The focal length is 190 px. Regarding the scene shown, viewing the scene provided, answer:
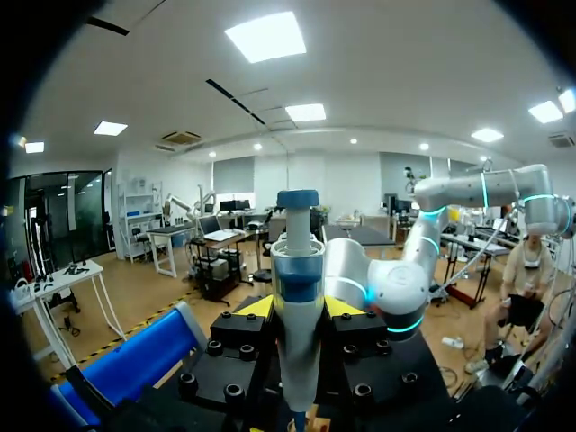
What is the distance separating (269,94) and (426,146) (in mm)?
3865

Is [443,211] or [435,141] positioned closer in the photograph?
[443,211]

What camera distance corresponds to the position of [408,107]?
7.110 ft

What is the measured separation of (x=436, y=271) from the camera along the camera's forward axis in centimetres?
260.3

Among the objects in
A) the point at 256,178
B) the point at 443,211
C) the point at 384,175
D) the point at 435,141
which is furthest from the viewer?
the point at 256,178

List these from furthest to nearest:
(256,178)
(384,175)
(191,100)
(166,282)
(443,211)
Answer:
1. (256,178)
2. (384,175)
3. (166,282)
4. (191,100)
5. (443,211)

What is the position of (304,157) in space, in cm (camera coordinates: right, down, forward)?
(21.4, -189.2, 516.0)

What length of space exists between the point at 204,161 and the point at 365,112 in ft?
16.73

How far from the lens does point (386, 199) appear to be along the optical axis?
4.89 metres

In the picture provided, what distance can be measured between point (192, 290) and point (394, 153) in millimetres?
5729

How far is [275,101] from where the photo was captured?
2.36 m

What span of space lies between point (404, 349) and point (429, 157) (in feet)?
19.57

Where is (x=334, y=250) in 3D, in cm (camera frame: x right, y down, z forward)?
(6.9, 4.7, 34.7)

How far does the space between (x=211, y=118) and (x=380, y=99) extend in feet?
8.91

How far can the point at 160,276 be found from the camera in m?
2.51

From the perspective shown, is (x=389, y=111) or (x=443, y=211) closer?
(x=443, y=211)

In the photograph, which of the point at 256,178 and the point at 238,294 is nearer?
the point at 238,294

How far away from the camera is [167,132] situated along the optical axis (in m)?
2.81

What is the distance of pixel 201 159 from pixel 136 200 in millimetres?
2477

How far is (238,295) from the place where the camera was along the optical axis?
7.221ft

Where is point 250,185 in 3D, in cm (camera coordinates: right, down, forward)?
(-141.4, -119.8, 564.0)

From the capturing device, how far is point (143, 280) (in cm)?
228.6

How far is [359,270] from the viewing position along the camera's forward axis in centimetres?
31.1
